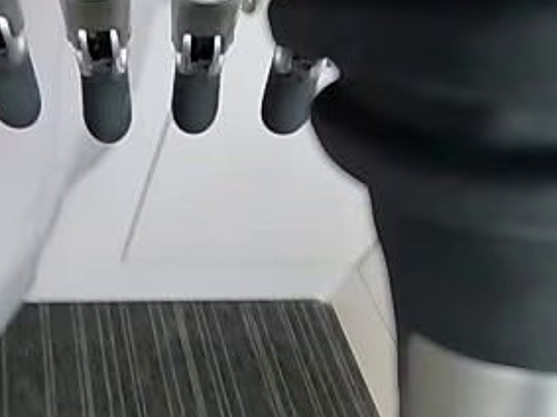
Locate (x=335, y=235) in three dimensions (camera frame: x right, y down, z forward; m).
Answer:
(0.078, 0.040, 0.902)

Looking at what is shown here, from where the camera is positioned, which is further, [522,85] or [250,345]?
[250,345]

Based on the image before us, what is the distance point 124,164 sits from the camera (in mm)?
688

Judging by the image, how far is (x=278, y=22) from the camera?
0.07m

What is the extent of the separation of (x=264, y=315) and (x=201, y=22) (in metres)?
0.80

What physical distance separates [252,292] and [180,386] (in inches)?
8.26

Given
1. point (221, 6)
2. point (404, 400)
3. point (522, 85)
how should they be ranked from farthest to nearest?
point (221, 6) > point (404, 400) > point (522, 85)

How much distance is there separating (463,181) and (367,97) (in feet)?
0.05

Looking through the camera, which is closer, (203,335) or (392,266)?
(392,266)

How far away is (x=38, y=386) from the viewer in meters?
0.72

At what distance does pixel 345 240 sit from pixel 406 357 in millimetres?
848

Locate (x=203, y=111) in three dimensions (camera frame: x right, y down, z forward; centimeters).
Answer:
(-2.3, -2.9, 18.7)

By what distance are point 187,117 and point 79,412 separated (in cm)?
63.5

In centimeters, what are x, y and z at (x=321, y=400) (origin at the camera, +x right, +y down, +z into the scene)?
(5.8, 27.2, 86.7)

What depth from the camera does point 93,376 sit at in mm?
755

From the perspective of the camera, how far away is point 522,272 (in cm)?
5.9

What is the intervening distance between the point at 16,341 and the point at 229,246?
31.2 centimetres

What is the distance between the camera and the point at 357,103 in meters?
0.07

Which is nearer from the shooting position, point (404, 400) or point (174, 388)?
point (404, 400)

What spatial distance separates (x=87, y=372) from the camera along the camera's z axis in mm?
755

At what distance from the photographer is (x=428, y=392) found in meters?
0.08

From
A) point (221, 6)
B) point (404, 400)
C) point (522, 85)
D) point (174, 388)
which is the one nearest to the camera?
point (522, 85)

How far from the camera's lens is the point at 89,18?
0.15 meters
